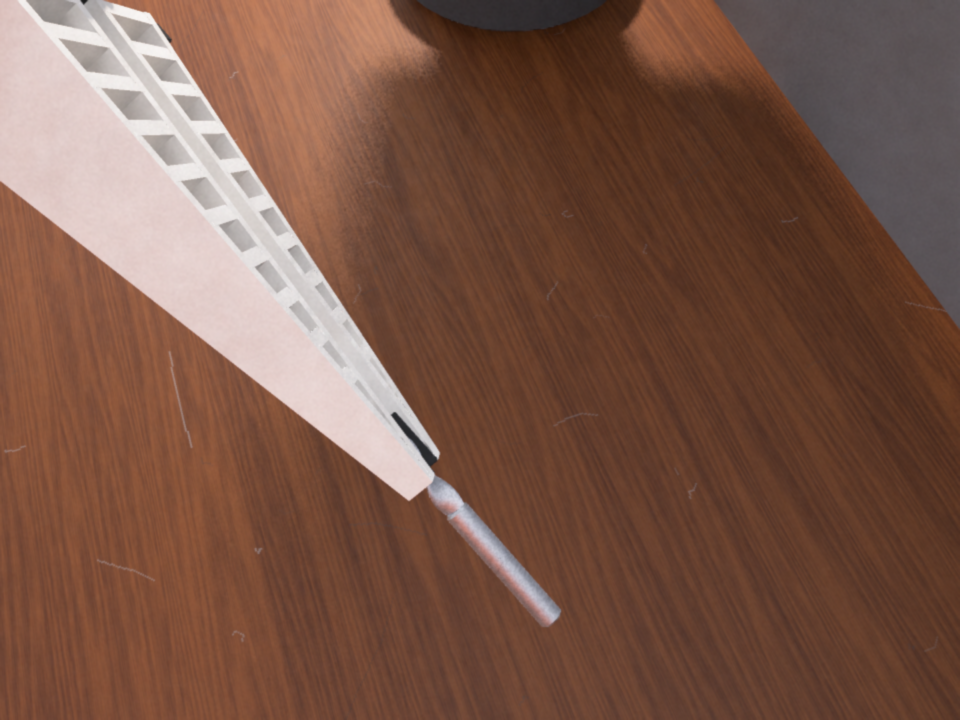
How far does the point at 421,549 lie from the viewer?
0.40 m

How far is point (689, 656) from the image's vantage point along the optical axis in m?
0.38

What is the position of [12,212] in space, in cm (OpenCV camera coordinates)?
(-23.0, -7.2, 50.1)

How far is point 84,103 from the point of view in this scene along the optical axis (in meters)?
0.17

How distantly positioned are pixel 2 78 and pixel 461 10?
1.395ft

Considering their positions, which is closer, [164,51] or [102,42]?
[102,42]

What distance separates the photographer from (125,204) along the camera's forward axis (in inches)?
7.03

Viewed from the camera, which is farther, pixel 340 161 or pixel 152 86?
pixel 340 161

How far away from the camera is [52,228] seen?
49.5 centimetres

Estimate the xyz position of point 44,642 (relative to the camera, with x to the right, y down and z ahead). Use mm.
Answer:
(-164, 107, 385)

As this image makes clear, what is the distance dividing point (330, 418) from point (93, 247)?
5.3cm

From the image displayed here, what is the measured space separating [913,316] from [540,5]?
25.5 cm

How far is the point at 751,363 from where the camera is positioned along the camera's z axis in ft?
1.48

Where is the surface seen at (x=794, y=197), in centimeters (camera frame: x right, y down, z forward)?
(15.5, -8.0, 50.4)

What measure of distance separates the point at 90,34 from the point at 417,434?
101mm

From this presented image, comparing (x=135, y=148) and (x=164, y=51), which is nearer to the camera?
(x=135, y=148)

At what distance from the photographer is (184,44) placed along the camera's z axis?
1.860 ft

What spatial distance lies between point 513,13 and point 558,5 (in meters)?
0.03

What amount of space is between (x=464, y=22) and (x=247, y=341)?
42.1cm

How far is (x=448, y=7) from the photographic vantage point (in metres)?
0.56

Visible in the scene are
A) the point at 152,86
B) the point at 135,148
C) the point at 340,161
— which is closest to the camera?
the point at 135,148

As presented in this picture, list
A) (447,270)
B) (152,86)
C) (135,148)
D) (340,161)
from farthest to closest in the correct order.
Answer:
(340,161) → (447,270) → (152,86) → (135,148)

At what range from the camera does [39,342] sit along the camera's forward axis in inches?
18.07
